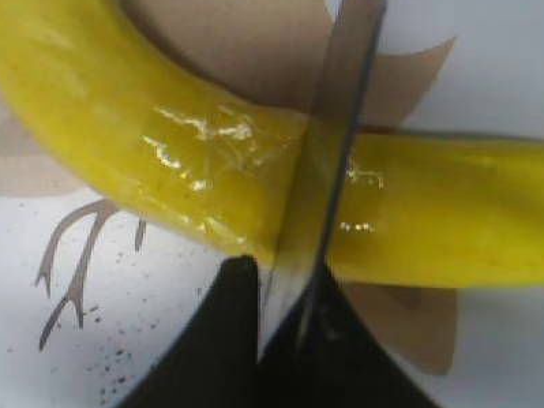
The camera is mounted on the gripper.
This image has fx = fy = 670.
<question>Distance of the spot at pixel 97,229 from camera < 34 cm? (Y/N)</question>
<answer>Y.</answer>
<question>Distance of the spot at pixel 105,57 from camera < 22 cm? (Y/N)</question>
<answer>Y.</answer>
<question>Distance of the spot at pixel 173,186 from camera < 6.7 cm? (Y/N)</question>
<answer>N.</answer>
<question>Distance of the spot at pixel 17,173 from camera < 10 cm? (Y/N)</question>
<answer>N.</answer>
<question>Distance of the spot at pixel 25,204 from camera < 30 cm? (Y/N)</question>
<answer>Y.</answer>
